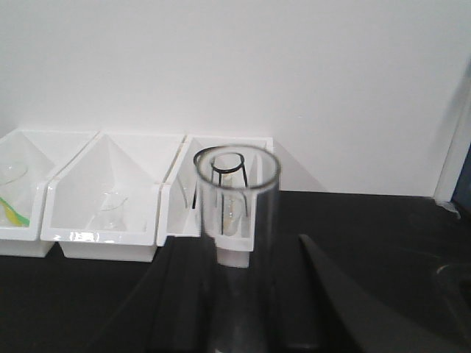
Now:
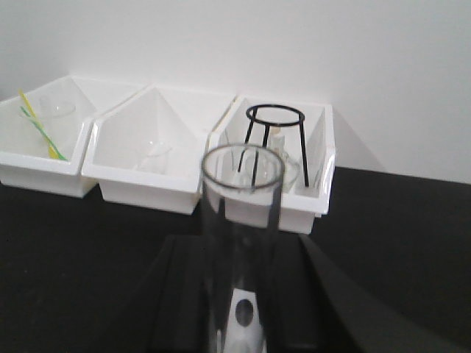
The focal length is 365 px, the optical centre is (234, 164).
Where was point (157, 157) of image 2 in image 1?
[113, 210]
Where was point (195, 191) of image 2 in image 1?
[152, 244]
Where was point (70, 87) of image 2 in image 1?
[19, 142]
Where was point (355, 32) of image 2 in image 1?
[285, 75]
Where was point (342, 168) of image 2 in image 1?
[288, 191]
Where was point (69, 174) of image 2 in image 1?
[29, 240]
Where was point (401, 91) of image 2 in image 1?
[331, 122]
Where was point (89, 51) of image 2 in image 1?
[35, 106]
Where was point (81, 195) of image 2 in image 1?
[42, 255]
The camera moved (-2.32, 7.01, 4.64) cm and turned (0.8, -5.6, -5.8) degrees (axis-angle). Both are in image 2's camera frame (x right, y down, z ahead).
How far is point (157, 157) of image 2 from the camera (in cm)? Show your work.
In image 1: (113, 210)
Lens distortion: small
Without the rotation = (113, 210) rotated by (-0.8, 5.6, 5.8) degrees = (147, 203)
Shift in y = 203 - 157 = 46 px
Pixels from centre = 203 - 164 = 39 px
Depth = (focal length * move down - pixels from centre * move ahead) / shift = (365 * 7.01 - 39 * 4.64) / 46 = (2558.65 - 180.96) / 46 = 2377.69 / 46 = 51.7 cm
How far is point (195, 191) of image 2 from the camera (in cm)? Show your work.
In image 1: (152, 244)
Lens distortion: small
Without the rotation = (152, 244) rotated by (-0.8, 5.6, 5.8) degrees = (181, 241)
Shift in y = 241 - 191 = 50 px
Pixels from centre = 241 - 164 = 77 px
Depth = (focal length * move down - pixels from centre * move ahead) / shift = (365 * 7.01 - 77 * 4.64) / 50 = (2558.65 - 357.28) / 50 = 2201.37 / 50 = 44.0 cm
